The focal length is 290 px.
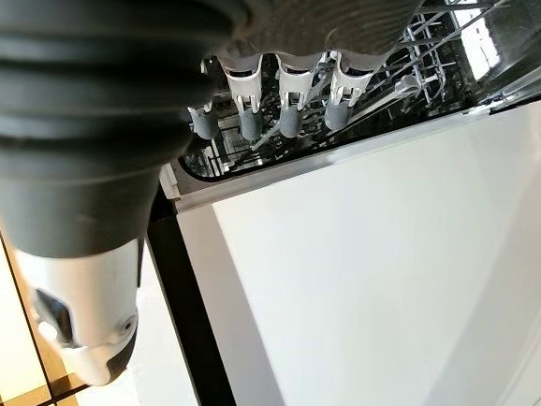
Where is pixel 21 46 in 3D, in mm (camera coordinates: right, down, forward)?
(-34, -22, 39)

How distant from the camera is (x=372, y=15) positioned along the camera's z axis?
7.8 centimetres

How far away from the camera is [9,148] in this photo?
0.148ft

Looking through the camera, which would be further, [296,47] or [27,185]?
[296,47]

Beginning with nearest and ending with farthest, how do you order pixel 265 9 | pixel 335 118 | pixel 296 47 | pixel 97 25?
pixel 97 25
pixel 265 9
pixel 296 47
pixel 335 118

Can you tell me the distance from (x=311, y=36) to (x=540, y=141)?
65.7 cm

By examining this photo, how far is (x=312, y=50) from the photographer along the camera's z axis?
0.09 metres

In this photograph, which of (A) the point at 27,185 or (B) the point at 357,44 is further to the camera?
(B) the point at 357,44

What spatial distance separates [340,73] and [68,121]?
0.13 m

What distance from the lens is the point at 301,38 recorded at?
0.08 metres

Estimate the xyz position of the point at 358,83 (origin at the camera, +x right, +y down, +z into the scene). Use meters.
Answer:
(0.042, -0.057, 0.148)

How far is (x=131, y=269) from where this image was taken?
73 millimetres

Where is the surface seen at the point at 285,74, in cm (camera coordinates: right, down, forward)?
(0.7, -6.5, 15.4)

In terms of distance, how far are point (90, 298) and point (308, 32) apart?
0.282 ft

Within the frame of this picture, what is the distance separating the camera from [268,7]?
0.06m

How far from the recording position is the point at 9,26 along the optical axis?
0.121ft

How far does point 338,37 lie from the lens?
0.278ft

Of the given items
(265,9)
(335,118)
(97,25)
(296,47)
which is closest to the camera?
(97,25)

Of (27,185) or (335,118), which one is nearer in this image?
(27,185)

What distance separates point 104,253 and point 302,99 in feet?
0.47

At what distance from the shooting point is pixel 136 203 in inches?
2.42

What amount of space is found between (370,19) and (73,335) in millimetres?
110

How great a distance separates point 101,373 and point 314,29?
4.37 inches
